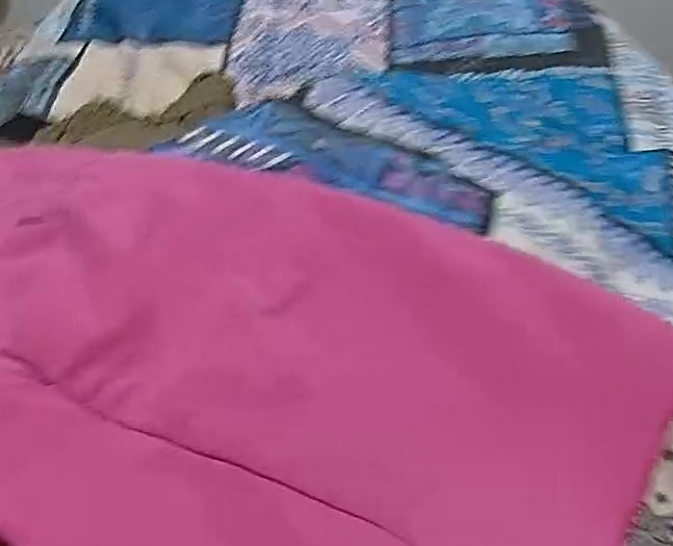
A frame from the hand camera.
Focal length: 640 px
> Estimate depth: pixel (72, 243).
190 millimeters
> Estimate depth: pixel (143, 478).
135 millimeters
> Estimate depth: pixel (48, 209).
203 millimeters
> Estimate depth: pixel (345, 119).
374 millimeters
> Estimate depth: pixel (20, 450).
131 millimeters
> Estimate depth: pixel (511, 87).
578 millimeters
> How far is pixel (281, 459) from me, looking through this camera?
150 millimeters
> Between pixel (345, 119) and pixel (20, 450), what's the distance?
288 millimeters
